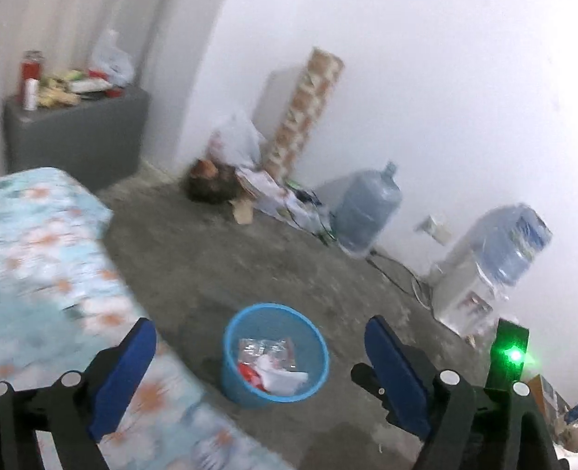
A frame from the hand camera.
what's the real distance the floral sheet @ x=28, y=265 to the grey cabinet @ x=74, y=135 ~0.774 meters
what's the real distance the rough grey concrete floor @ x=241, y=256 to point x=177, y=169 ~0.568 meters
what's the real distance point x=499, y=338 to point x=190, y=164 ~1.416 meters
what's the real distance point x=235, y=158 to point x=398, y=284 ~1.065 meters
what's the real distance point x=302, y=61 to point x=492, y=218 ~1.301 meters
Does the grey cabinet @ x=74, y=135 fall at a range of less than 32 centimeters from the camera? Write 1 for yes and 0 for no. 0
